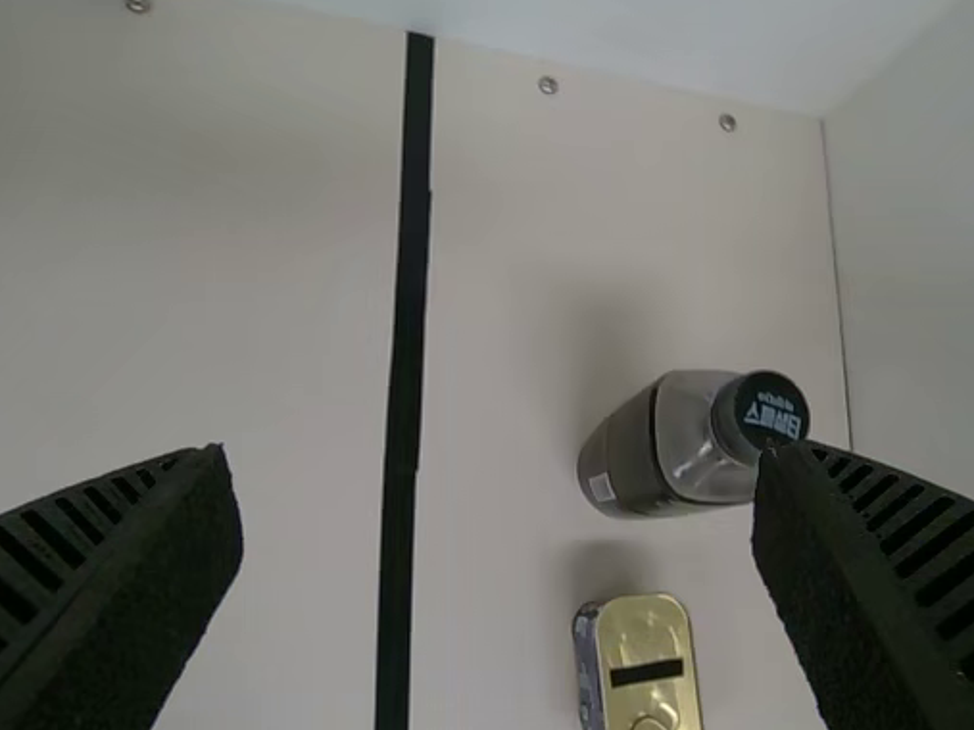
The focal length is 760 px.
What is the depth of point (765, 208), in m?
0.554
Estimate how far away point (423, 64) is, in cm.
49.4
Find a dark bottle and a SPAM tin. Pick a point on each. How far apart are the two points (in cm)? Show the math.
Dark bottle: pixel (634, 458), depth ~ 37.4 cm
SPAM tin: pixel (654, 696), depth ~ 40.1 cm
Difference in the image plane ~ 12.9 cm
Depth difference = 40.1 - 37.4 = 2.7 cm
Straight-line distance = sqrt(difference in the image plane**2 + depth difference**2) = sqrt(12.9**2 + 2.7**2) = 13.2 cm
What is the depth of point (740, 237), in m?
0.541
